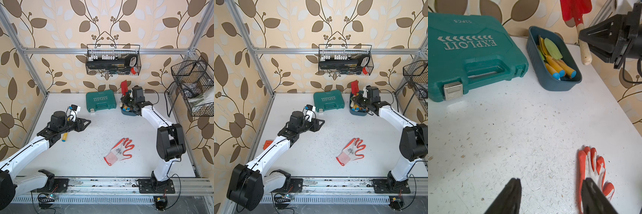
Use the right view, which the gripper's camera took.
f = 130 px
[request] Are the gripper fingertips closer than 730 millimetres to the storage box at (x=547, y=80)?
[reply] yes
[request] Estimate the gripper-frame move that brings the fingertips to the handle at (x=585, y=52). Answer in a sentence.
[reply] The handle at (x=585, y=52) is 73 millimetres right, 73 millimetres up and 235 millimetres forward.
